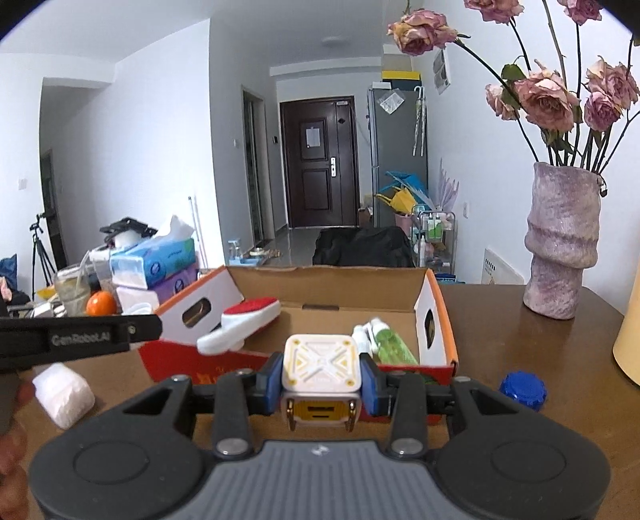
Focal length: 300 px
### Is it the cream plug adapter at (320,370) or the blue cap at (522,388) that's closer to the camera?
cream plug adapter

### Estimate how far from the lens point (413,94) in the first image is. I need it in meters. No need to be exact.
2.4

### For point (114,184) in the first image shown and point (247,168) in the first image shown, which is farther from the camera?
point (247,168) in the first image shown

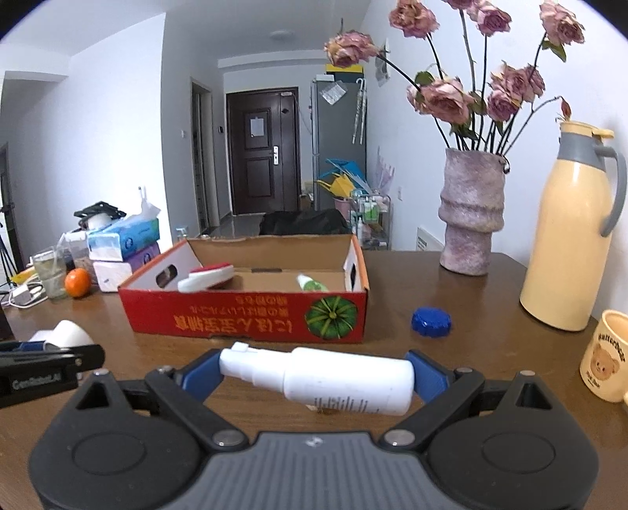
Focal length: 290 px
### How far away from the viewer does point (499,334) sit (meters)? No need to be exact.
0.3

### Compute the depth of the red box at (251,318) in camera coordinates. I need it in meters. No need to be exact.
0.3

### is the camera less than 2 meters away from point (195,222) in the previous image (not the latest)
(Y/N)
N

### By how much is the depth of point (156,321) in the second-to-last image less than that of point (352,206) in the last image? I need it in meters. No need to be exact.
2.1

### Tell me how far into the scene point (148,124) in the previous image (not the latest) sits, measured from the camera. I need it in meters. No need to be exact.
2.3

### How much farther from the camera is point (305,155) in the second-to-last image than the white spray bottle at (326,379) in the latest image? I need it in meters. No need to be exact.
4.3

